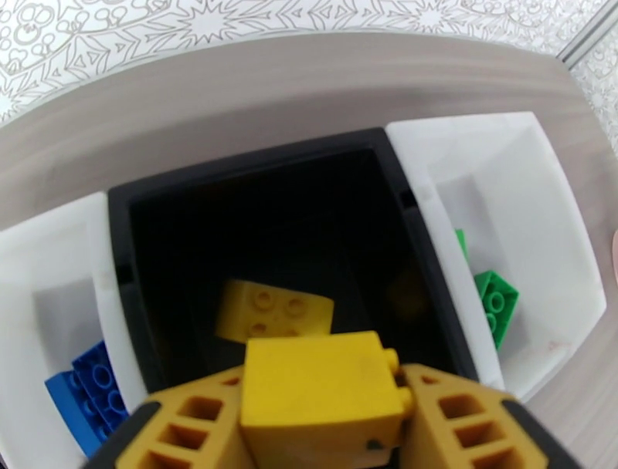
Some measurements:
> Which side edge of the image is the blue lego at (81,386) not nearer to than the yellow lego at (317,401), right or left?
right
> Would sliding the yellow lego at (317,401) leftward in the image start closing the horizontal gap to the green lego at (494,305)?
no
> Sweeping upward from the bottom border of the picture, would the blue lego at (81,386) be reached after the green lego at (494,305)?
no
